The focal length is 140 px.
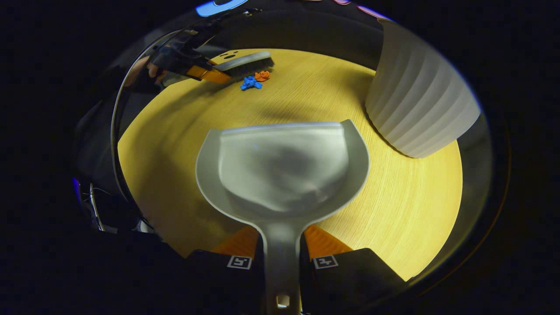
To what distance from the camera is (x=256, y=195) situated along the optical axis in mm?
152

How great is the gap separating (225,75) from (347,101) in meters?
0.251

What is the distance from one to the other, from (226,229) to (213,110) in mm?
235

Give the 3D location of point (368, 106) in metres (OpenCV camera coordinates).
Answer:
(0.154, -0.108, 0.192)

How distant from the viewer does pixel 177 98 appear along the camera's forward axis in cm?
28.2

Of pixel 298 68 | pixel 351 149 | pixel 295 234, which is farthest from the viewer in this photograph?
pixel 298 68

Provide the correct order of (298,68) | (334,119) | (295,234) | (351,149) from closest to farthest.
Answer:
(295,234)
(351,149)
(334,119)
(298,68)

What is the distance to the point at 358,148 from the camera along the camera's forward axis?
0.139 meters

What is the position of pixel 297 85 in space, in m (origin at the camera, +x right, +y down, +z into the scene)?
(0.036, -0.177, 0.246)

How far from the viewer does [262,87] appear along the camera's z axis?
250 mm

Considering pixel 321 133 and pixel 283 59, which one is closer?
pixel 321 133

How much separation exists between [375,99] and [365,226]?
210 mm

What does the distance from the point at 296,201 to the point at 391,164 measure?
0.513ft

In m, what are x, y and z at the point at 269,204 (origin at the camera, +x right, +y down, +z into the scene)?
(-0.012, 0.055, 0.147)

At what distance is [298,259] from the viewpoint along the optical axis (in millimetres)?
75

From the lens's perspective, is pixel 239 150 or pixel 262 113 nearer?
pixel 239 150

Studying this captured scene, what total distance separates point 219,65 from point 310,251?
1.173 ft

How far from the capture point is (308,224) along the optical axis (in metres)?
0.110

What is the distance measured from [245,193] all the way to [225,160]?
0.185ft

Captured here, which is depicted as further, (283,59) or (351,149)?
(283,59)

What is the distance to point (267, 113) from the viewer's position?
8.50 inches

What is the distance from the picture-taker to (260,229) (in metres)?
0.106

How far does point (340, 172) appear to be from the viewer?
0.152 metres
